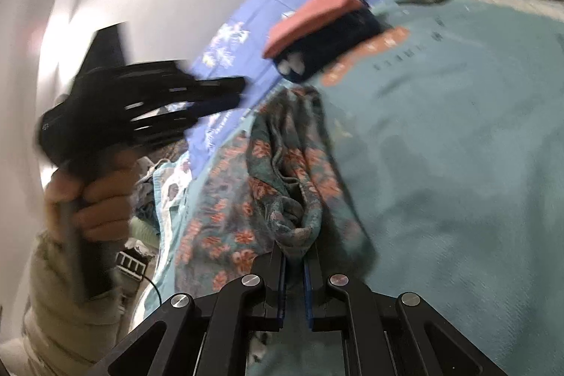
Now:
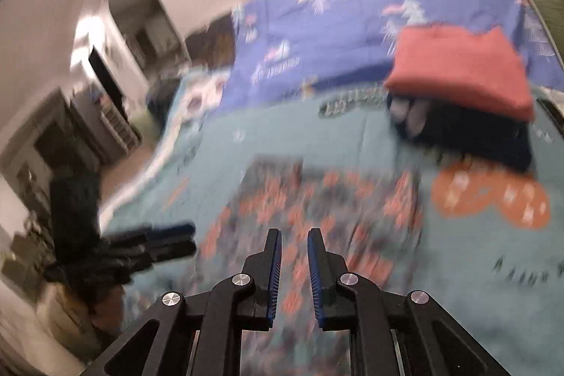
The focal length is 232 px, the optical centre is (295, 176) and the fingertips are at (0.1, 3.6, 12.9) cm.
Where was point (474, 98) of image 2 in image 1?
[314, 24]
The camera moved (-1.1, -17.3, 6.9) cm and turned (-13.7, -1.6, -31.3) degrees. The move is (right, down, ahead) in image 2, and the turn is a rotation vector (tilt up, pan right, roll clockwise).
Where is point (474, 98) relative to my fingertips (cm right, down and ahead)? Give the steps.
Match in image 1: (314, 24)
Lens distortion: too large to triangulate
Depth by eye ≈ 18.1 cm
Right of the camera ≈ 19.1 cm
Down from the camera ≈ -8.3 cm
From the fingertips = (right, down, depth) − fingertips = (19.1, -8.3, 18.1) − (0.1, 3.6, 12.9) = (19.0, -11.9, 5.2) cm
Is that point where the fingertips would close? no
